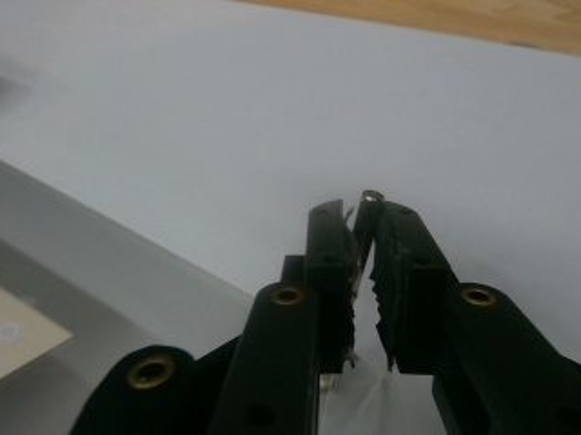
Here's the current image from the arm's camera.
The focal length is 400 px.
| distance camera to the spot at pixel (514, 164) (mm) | 167 |
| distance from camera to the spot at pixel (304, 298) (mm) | 72 |
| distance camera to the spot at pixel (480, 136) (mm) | 180 |
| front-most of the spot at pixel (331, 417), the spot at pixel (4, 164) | spot at pixel (331, 417) |
